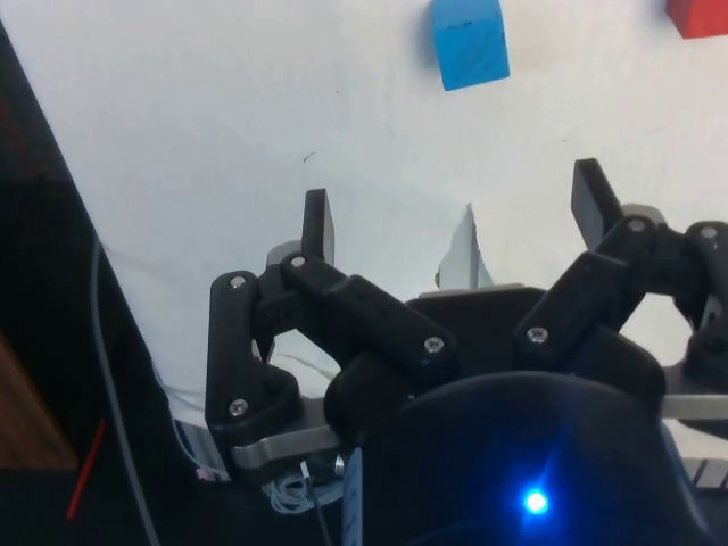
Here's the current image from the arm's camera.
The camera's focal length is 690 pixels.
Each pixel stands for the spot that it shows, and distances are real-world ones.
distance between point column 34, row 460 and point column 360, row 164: 0.773m
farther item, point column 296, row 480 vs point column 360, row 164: point column 296, row 480
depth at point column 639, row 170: 0.613m
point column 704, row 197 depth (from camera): 0.630m
